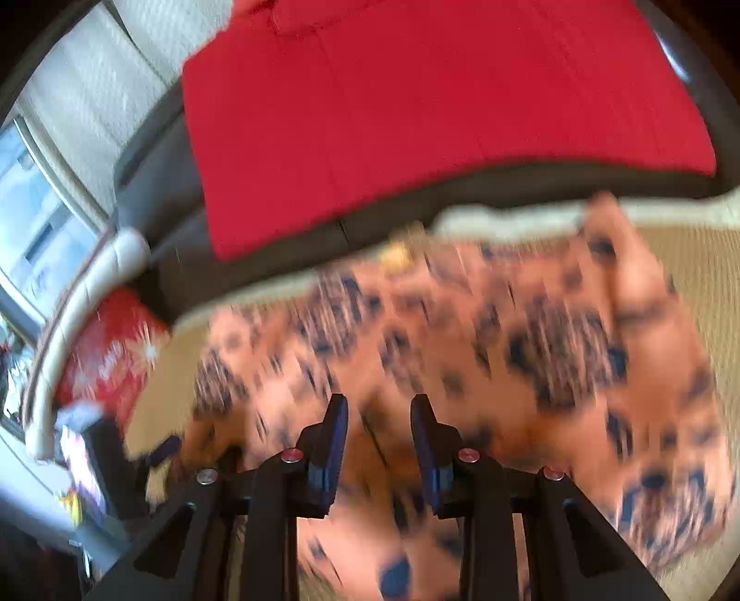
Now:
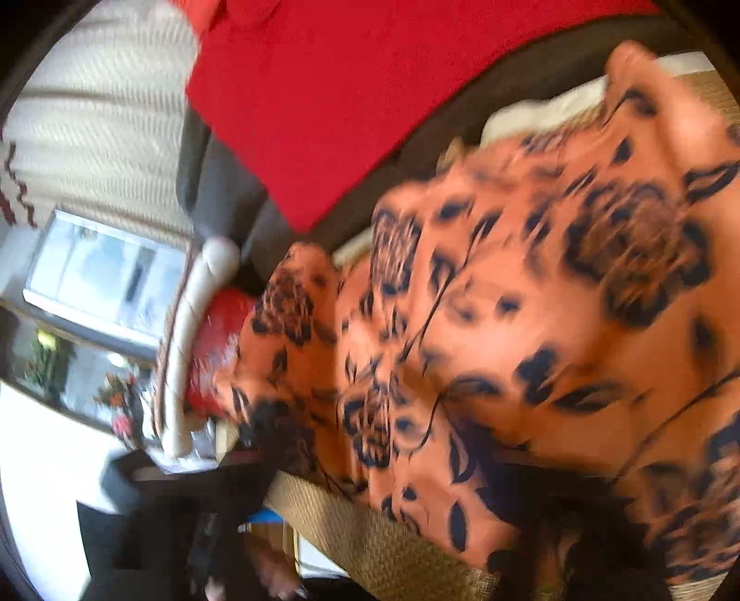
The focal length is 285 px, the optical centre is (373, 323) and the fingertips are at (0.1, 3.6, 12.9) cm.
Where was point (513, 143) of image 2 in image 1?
[475, 249]
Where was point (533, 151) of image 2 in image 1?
[495, 264]
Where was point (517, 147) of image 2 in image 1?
[480, 255]
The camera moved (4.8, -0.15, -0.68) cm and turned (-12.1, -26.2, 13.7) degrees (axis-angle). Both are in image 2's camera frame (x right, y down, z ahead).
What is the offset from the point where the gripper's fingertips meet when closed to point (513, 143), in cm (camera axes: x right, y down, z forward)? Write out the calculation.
Match in image 1: (475, 249)
Lens distortion: too large to triangulate
Depth ~ 15.0 cm
Right of the camera ~ 9.7 cm
Down from the camera ~ -12.5 cm
Offset = (right, down, depth) - fingertips = (9.7, -12.5, 15.0) - (0.1, 3.6, 12.9) = (9.6, -16.1, 2.1) cm
Between the fingers? no
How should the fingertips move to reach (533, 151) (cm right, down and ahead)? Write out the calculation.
Match in image 1: (495, 264)
Lens distortion: too large to triangulate
Depth ~ 13.8 cm
Right of the camera ~ 10.4 cm
Down from the camera ~ -11.1 cm
Offset = (right, down, depth) - fingertips = (10.4, -11.1, 13.8) - (0.1, 3.6, 12.9) = (10.3, -14.7, 0.9) cm
Between the fingers? no
